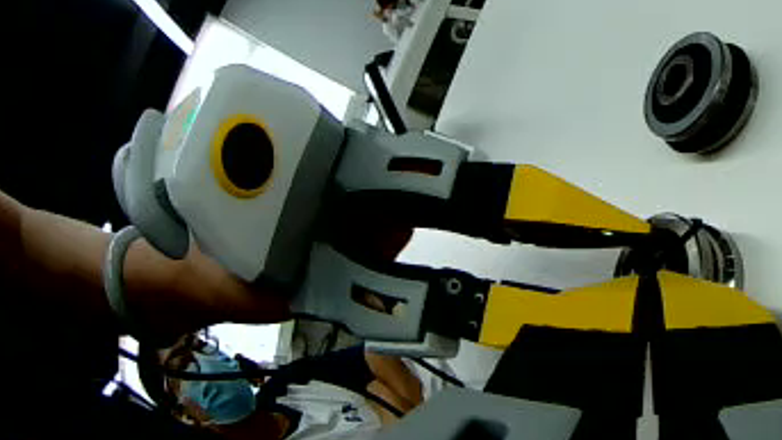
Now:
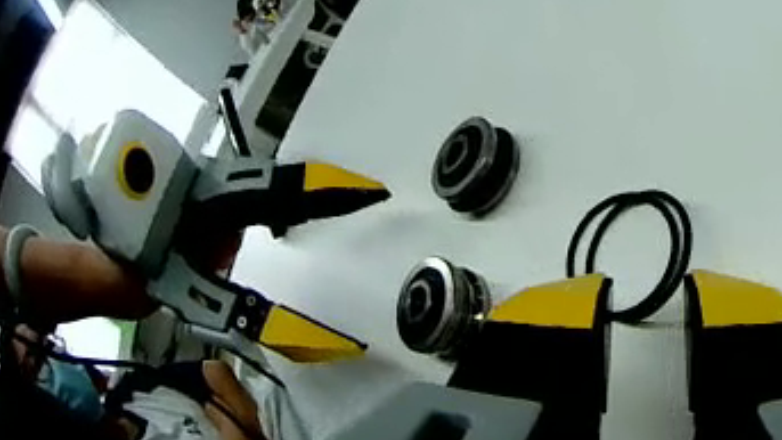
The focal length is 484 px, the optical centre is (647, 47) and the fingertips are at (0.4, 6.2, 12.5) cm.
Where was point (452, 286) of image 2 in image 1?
[695, 246]
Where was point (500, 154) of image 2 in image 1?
[737, 75]
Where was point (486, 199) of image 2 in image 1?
[721, 133]
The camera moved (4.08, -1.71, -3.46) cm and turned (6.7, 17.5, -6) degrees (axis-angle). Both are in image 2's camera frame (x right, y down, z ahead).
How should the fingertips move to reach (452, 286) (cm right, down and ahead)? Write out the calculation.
Same point in image 1: (695, 246)
Lens distortion: too large to triangulate
Estimated depth ≈ 15.4 cm
Right of the camera ≈ -7.3 cm
Down from the camera ≈ 8.9 cm
From the fingertips = (right, down, depth) - fingertips = (-7.3, 8.9, 15.4) - (0.4, 6.2, 12.5) = (-7.7, 2.7, 2.9) cm
If I closed now, would that point be between the fingertips? no
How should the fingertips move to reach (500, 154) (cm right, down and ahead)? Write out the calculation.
Same point in image 1: (737, 75)
Lens distortion: too large to triangulate
Estimated depth ≈ 19.7 cm
Right of the camera ≈ -6.3 cm
Down from the camera ≈ 4.6 cm
From the fingertips = (right, down, depth) - fingertips = (-6.3, 4.6, 19.7) - (0.4, 6.2, 12.5) = (-6.7, -1.6, 7.2) cm
If I closed now, would that point be between the fingertips? no
